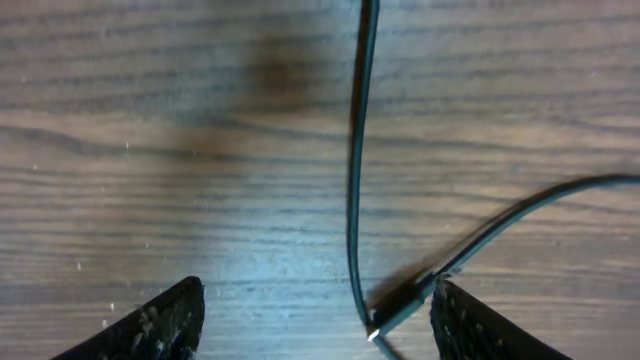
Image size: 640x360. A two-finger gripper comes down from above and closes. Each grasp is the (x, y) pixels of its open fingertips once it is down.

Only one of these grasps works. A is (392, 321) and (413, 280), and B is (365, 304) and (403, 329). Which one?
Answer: B

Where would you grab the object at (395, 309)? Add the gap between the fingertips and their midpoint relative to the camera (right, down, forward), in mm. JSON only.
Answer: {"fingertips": [[374, 292], [416, 322]], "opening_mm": 29, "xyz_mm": [35, 59, 151]}

